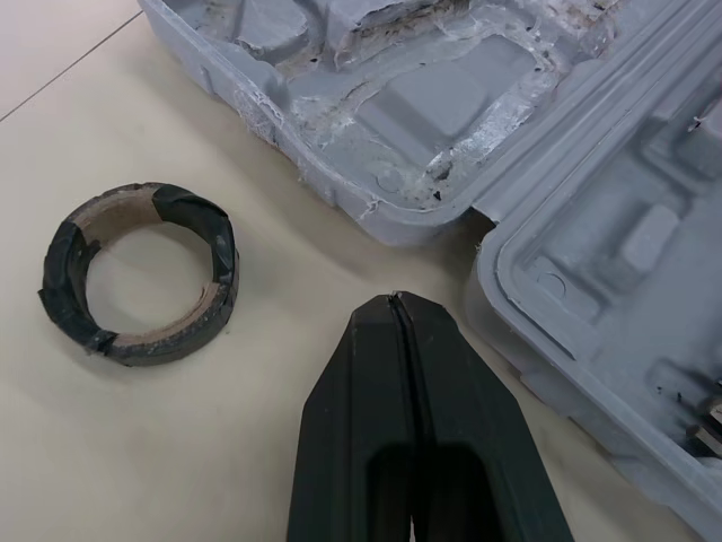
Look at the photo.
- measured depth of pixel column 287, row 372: 0.105 m
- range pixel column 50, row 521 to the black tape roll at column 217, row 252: 0.065 m
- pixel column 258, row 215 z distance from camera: 0.121 m
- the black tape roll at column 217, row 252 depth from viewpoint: 0.109 m
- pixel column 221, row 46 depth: 0.133 m
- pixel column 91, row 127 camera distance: 0.131 m
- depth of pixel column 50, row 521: 0.089 m
